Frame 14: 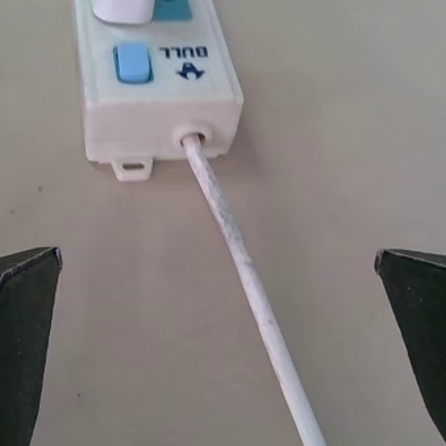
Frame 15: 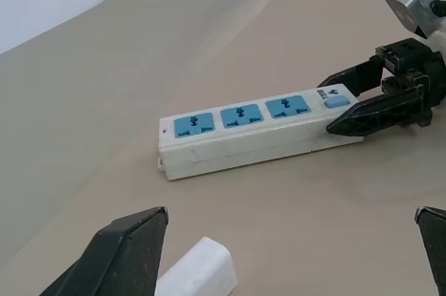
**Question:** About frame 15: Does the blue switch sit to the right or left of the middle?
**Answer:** Right.

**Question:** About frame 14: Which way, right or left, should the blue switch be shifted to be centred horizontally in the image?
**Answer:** Right.

